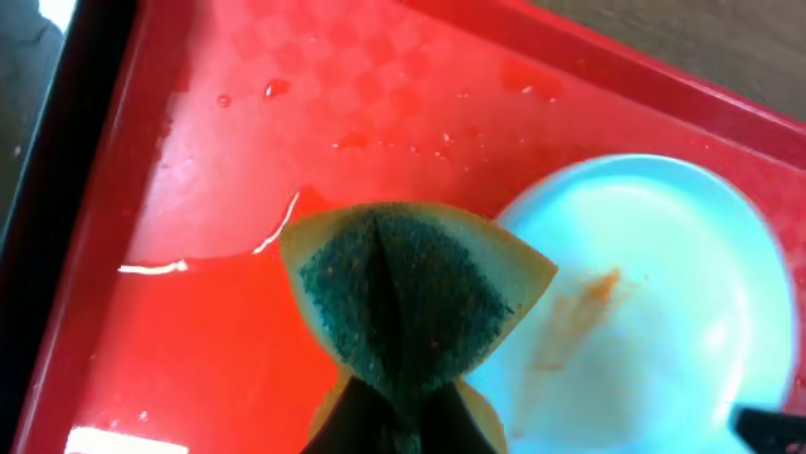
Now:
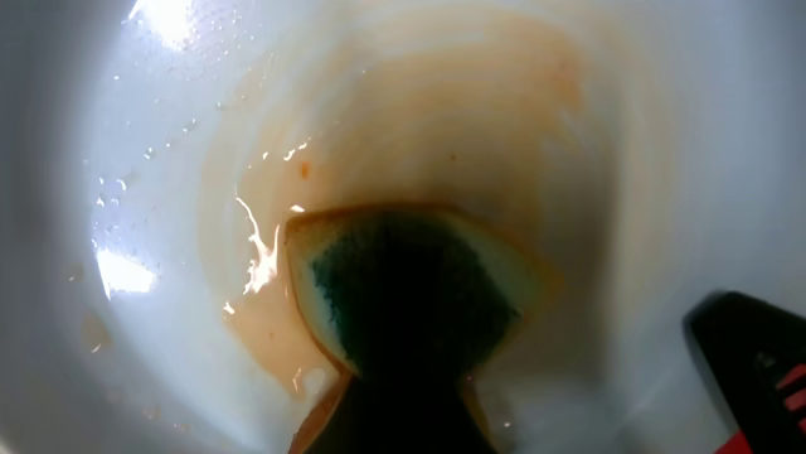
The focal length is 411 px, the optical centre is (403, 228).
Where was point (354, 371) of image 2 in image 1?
on the gripper
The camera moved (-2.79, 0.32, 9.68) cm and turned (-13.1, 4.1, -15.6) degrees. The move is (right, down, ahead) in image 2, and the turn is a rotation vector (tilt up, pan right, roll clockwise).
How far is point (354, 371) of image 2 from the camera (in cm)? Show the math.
In image 1: it moves with the camera, so can't triangulate
Depth ≈ 7.8 cm
